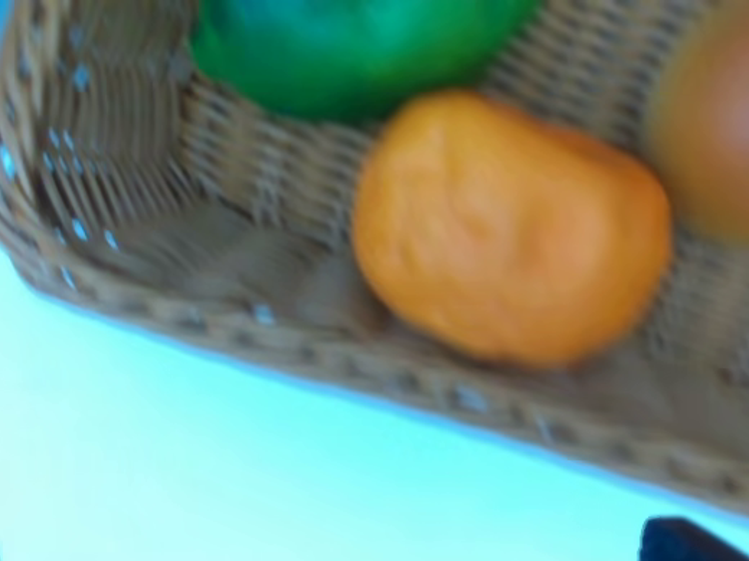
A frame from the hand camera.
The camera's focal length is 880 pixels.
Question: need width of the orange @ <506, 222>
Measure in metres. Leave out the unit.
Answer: 0.074

